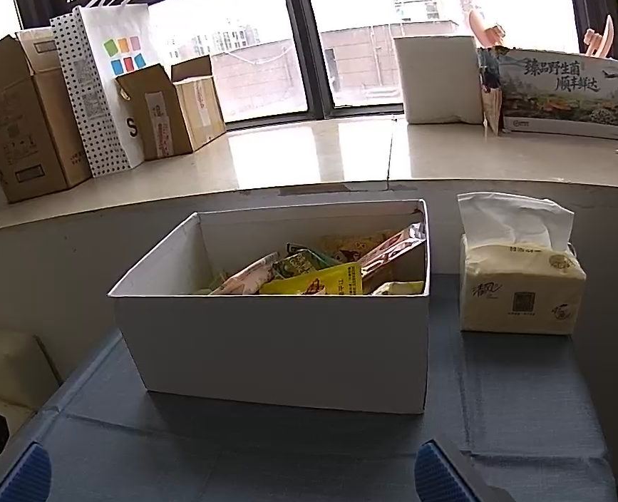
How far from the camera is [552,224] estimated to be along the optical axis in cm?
40.6

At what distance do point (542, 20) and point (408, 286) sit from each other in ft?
3.000

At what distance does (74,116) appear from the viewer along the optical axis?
2.809 ft

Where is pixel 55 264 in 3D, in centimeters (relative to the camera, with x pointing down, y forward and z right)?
(1.5, 72.1, -46.7)

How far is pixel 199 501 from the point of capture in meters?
0.295

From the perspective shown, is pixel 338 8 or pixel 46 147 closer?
pixel 46 147

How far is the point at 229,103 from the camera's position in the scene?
112.3 cm

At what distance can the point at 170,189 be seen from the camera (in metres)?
0.657

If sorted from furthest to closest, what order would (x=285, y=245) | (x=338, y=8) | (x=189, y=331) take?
(x=338, y=8) → (x=285, y=245) → (x=189, y=331)

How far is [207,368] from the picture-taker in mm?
388

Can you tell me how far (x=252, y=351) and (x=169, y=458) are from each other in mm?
123

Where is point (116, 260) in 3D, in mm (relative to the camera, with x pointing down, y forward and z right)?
(11, 681, -318)

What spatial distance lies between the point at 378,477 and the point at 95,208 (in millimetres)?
589

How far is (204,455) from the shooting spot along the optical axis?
340 millimetres

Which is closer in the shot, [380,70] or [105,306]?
[105,306]

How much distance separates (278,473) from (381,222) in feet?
0.975

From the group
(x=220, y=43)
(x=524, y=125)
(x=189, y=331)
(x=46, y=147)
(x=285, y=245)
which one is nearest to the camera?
(x=189, y=331)

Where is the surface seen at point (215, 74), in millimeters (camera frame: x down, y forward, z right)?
(-479, 1092, -229)

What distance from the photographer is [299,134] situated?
0.906m

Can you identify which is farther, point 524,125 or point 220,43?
point 220,43

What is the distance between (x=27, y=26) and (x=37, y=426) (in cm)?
120.6

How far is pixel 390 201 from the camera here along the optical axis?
49.3 centimetres

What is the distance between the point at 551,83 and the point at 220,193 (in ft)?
2.063
